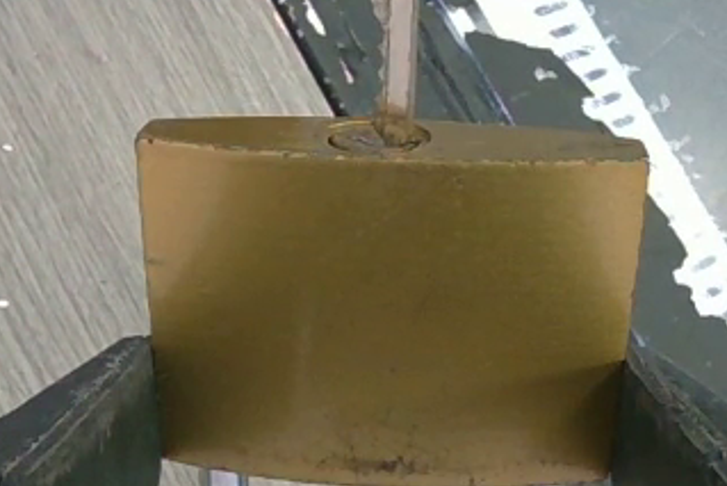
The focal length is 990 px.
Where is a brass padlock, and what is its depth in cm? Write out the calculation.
Location: (388, 284)
Endpoints: (149, 297), (630, 310)
Size in pixels = sqrt((630 - 149)**2 + (310 - 297)**2) = 481 px
True size ~ 6.4 cm
Depth = focal length * true size / size in pixels = 990 * 6.4 / 481 = 13.2 cm
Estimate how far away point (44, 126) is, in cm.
30.6
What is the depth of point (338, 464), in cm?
13.8
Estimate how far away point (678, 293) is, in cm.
37.9
